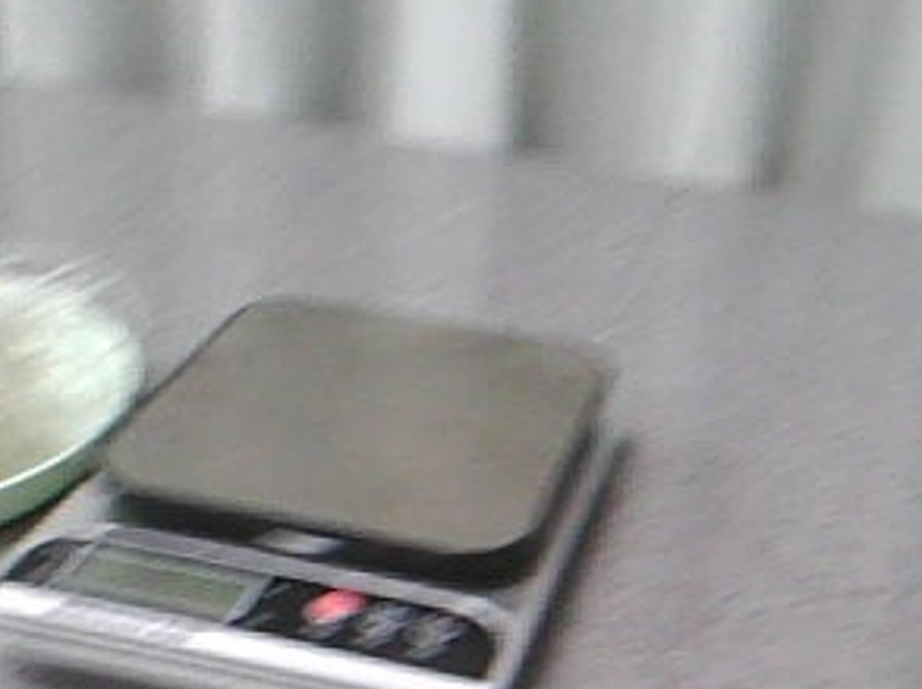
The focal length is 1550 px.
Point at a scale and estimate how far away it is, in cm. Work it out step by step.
Position in the image: (331, 523)
Opposite edges: (102, 461), (570, 560)
Apparent size = √((570 − 102)² + (560 − 461)²) = 478 px
Real size ≈ 14.1 cm
Distance from the camera = focal length × real size / apparent size = 1550 × 14.1 / 478 = 45.7 cm
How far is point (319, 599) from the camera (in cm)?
42.5
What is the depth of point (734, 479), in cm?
54.1
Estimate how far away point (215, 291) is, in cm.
65.9
